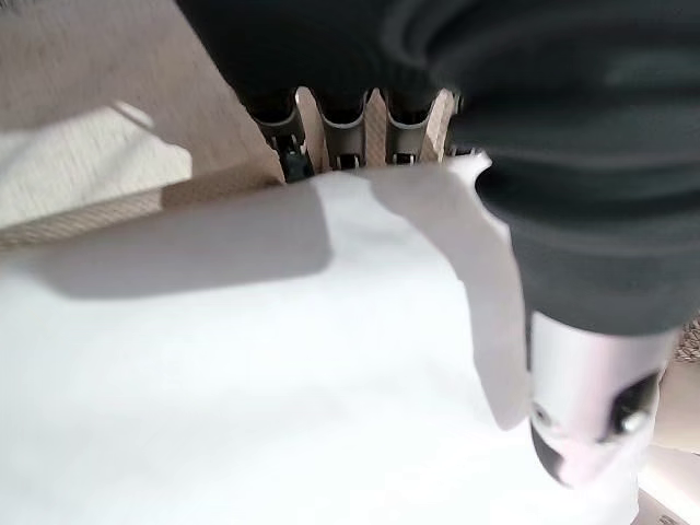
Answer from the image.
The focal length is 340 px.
Could you estimate how far the point at (655, 98) is from the camera?
Close to 0.10 metres.

Could you estimate how far the point at (640, 81) is from the camera?
Close to 0.10 metres.

Could you estimate how far the point at (651, 120) is from the camera?
Close to 0.10 metres.

Could you estimate how far the point at (338, 20) is from the camera?
Close to 0.13 metres.

Could you estimate how far the point at (518, 107) is from the camera?
Close to 0.11 metres.

Could you estimate how far the point at (301, 54) is from the camera?
Close to 0.15 metres.

distance from camera to the point at (549, 90)?
It's 0.11 metres away.

If you measured straight from the point at (301, 54) to the point at (549, 90) with a ruler, what would you get?
Approximately 0.10 metres.

